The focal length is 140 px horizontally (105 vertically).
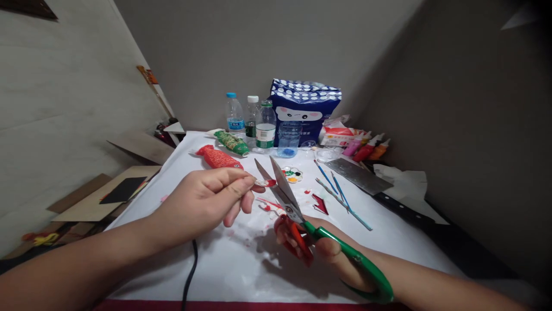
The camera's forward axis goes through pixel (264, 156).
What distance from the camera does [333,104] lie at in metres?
0.398

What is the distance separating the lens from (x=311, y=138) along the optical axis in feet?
1.676

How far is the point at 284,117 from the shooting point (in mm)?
448

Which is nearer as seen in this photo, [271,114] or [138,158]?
[271,114]

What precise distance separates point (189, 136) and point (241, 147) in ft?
1.044

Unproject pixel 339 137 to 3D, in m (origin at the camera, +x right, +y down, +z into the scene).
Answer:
(0.277, -0.092, 0.500)

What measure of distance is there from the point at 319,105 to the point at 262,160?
0.283m

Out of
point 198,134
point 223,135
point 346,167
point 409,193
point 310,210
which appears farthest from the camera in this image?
point 198,134

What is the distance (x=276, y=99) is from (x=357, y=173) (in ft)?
1.261

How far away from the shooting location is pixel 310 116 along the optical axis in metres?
0.428

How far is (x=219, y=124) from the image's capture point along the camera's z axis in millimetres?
619

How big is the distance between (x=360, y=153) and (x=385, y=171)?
4.14 inches

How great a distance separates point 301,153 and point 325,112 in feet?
0.624

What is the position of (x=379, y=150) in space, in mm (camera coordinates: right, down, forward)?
(370, -25, 437)

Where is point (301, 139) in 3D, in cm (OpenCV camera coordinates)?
(13.7, -8.5, 50.7)

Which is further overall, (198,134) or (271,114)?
(198,134)

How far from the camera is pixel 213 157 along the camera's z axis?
0.379 m

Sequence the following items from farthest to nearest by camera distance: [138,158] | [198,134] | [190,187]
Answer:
1. [138,158]
2. [198,134]
3. [190,187]

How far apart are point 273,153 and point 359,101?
0.431 m

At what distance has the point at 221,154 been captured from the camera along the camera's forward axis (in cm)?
39.0

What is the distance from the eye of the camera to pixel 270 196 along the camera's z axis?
33.0 cm

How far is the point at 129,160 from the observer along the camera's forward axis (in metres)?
1.576

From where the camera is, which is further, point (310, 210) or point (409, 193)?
point (409, 193)
